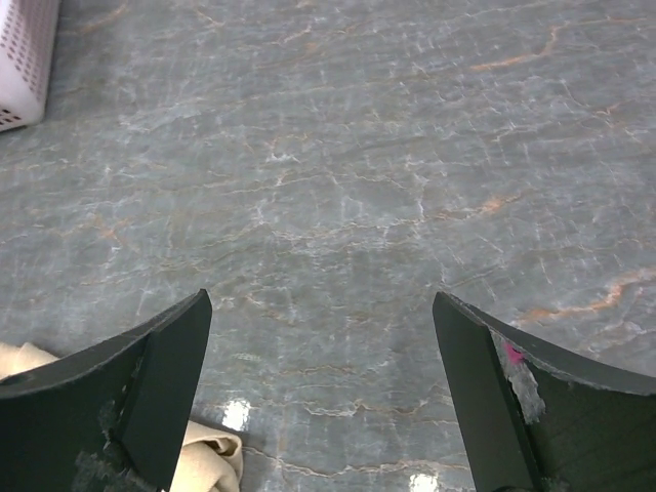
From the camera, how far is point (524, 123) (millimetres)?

380 millimetres

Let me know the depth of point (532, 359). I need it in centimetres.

8.5 centimetres

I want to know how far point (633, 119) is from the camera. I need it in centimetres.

36.6 centimetres

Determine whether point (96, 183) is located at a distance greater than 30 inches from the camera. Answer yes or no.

no

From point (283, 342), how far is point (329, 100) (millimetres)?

257 millimetres

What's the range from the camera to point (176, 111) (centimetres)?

45.0 centimetres

